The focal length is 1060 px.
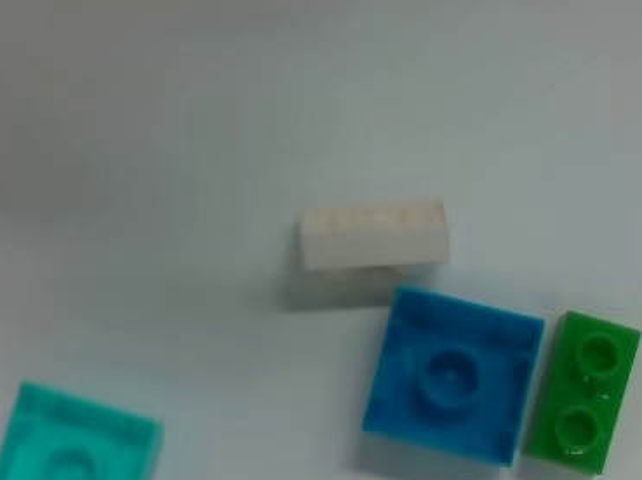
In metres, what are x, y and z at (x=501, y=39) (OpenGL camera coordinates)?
(0.041, 0.045, -0.246)

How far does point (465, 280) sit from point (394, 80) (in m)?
0.049

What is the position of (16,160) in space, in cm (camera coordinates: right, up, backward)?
(-7.1, 1.9, -24.6)

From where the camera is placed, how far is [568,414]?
0.220 metres

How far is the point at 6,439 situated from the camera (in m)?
0.220

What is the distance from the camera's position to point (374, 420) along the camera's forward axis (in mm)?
223

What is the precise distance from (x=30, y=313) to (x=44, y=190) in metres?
0.029

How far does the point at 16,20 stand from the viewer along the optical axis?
0.253 metres

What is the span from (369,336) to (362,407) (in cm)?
1.6

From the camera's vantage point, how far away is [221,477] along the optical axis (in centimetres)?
23.0

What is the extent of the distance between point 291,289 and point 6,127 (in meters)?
0.078

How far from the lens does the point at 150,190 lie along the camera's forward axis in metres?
0.243

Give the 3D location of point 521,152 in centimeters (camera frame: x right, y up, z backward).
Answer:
(4.4, 1.9, -24.1)

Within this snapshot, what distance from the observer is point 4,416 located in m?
0.234

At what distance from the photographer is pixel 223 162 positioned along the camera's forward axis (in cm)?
24.4

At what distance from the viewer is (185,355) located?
0.772 feet

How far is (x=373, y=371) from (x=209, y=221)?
5.0 centimetres

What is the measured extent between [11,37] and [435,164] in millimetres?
105
